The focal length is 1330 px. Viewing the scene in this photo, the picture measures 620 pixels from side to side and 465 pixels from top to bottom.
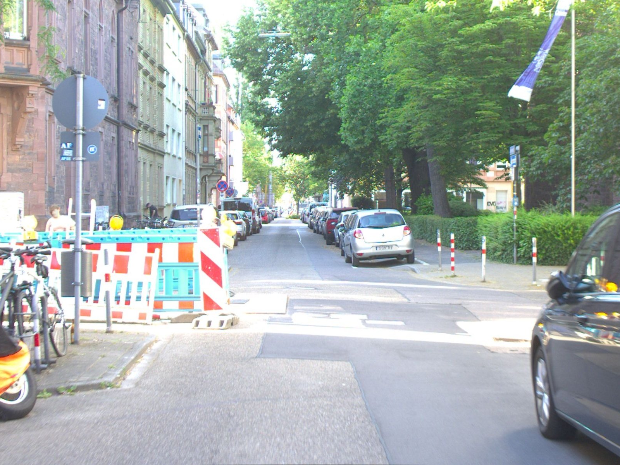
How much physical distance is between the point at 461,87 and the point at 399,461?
111ft

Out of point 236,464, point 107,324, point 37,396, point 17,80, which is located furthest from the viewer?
point 17,80

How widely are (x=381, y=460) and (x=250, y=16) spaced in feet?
219

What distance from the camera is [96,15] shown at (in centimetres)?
4227

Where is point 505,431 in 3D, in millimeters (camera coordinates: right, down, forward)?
(1353, 1368, 9178)

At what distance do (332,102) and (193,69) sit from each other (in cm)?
1742

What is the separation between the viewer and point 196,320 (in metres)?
16.8

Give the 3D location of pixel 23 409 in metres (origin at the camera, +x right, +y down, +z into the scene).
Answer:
(-2.04, 1.25, 9.46)

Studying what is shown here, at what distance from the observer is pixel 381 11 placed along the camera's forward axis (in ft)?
190

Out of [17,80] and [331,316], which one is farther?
[17,80]

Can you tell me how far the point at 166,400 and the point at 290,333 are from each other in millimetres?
5218

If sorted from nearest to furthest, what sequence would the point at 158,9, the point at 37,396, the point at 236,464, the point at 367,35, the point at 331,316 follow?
the point at 236,464 < the point at 37,396 < the point at 331,316 < the point at 367,35 < the point at 158,9

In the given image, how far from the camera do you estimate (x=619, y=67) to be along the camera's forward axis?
37805 mm

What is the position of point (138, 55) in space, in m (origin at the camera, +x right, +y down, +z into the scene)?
(-6.64, -6.77, 51.20)

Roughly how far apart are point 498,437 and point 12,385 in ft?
11.2

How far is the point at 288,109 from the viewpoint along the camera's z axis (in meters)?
75.1

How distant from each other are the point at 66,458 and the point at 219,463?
960 millimetres

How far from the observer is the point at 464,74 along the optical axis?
137 ft

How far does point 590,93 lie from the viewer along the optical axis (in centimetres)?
3592

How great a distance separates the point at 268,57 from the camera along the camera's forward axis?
236ft

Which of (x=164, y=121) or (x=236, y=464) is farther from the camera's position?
(x=164, y=121)

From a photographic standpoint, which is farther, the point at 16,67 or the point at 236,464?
the point at 16,67

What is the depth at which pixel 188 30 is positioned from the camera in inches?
2950
